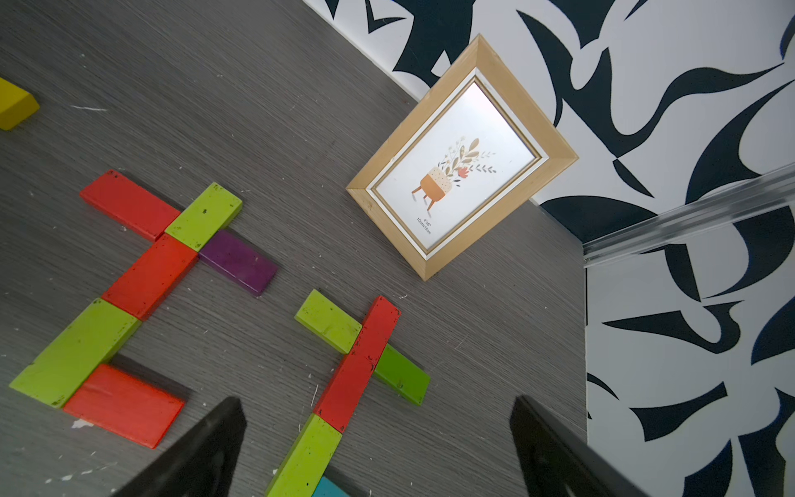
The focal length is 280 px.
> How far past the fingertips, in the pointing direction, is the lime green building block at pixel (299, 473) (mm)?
56
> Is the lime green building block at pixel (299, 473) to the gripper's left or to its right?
left
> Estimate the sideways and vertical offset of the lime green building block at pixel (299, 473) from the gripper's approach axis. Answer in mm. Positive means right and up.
(-65, -150)
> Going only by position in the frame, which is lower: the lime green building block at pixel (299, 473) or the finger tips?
the lime green building block at pixel (299, 473)
